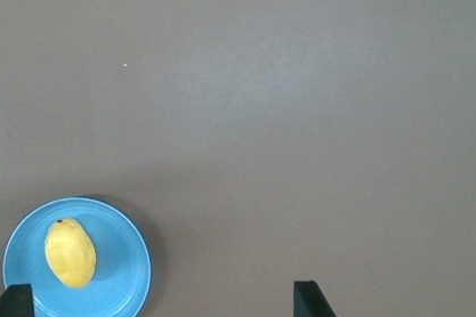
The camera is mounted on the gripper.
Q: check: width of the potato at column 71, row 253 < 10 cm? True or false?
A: True
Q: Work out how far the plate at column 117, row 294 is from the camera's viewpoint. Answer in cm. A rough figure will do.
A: Approximately 61 cm.
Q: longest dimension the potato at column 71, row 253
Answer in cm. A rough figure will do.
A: 9 cm, roughly.
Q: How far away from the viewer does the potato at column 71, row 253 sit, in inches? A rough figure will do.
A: 22 in or so.
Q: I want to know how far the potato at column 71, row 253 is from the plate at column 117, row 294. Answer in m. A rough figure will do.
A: 0.10 m or so.
